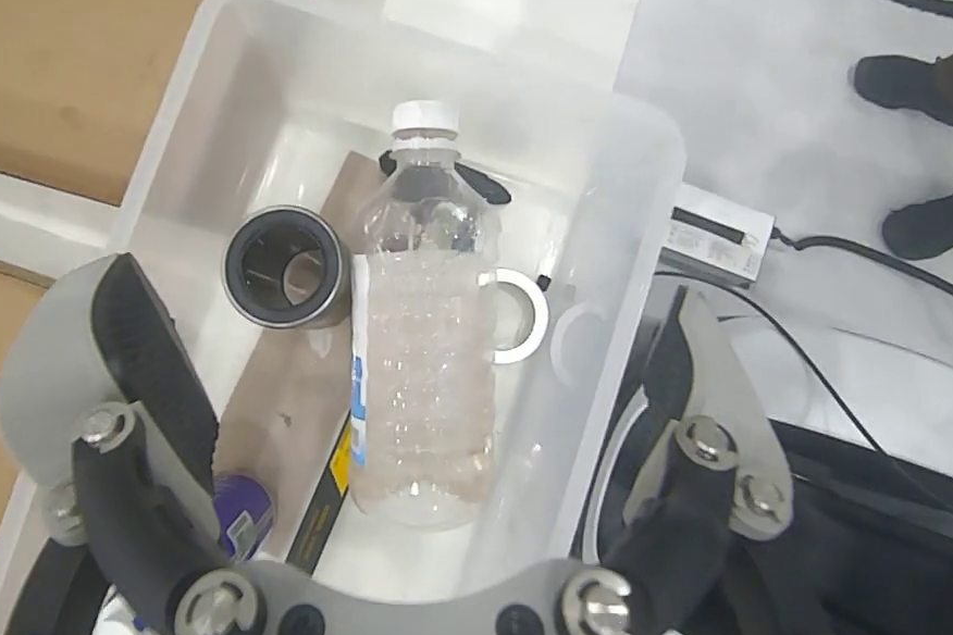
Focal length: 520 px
After spinning the image half a turn, is the dark steel cylindrical bearing on the left-hand side?
no
If the dark steel cylindrical bearing were knocked straight sideways toward the closer of the photo's left and right edges, which edge would it head for, right or left?
left
